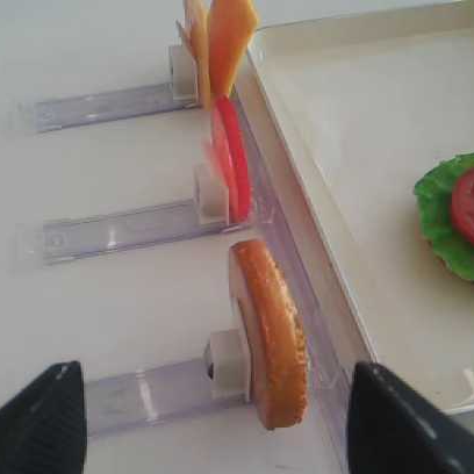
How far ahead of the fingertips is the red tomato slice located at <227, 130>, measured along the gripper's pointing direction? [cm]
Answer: 24 centimeters.
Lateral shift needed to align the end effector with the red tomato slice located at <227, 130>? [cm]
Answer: 1 centimeter to the right.
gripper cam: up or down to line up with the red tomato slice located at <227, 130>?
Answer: Up.
